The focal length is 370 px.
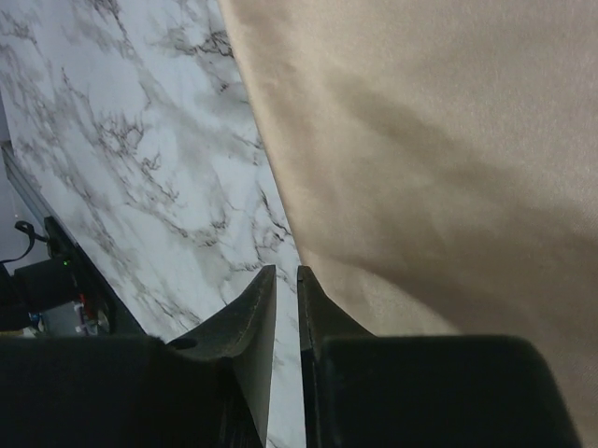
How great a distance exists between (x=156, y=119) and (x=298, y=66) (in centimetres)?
13.4

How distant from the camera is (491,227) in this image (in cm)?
12.4

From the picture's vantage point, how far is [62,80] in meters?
0.345

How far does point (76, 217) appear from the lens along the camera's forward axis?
0.437m

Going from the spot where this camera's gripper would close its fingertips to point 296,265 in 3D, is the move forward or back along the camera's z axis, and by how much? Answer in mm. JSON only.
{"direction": "forward", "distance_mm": 47}

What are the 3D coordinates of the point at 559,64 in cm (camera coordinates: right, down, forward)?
(7.1, -4.4, 10.0)

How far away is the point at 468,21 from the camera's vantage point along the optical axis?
0.111m

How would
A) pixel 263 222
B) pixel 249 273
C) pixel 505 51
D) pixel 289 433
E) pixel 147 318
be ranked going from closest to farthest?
pixel 505 51, pixel 263 222, pixel 249 273, pixel 289 433, pixel 147 318

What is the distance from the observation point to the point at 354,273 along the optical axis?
16.9 cm

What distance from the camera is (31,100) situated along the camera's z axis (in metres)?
0.429

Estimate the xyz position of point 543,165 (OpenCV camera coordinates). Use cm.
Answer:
(7.3, -1.8, 10.9)

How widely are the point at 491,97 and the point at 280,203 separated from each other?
108mm

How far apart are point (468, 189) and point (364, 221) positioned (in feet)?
0.147

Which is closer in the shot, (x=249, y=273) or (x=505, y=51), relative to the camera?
(x=505, y=51)

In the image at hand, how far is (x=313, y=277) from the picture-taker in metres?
0.127

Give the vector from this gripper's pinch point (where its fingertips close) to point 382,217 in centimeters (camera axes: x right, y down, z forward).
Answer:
(3.9, -2.3, 0.2)

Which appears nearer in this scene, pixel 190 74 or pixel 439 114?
pixel 439 114

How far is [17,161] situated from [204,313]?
49.3 centimetres

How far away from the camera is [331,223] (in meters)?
0.168

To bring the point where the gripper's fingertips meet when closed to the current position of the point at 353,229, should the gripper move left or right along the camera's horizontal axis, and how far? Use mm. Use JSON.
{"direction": "right", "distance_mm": 29}

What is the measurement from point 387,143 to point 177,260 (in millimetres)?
207

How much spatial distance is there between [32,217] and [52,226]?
13.1cm

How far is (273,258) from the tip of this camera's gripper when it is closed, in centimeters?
5.9

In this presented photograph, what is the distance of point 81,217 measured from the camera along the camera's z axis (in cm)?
42.3

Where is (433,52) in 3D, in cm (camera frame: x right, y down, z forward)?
(4.4, -5.8, 12.1)

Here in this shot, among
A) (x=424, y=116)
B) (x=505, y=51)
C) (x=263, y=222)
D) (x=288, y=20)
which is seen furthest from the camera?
(x=263, y=222)

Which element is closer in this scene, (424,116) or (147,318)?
(424,116)
